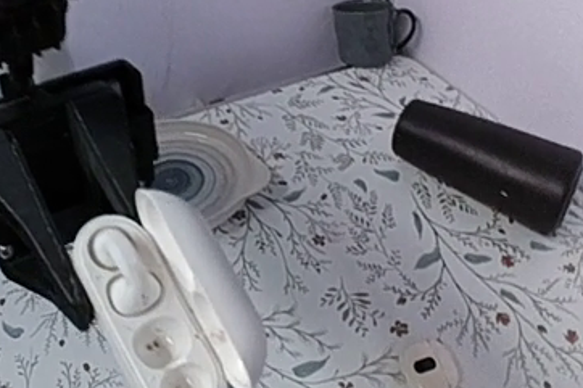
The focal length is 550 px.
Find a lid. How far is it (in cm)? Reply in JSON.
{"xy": [223, 308], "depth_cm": 14.3}
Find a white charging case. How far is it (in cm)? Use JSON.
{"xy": [176, 316], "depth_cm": 15.0}
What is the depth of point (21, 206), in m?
0.17
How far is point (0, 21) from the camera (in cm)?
16.6
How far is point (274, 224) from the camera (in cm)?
57.0
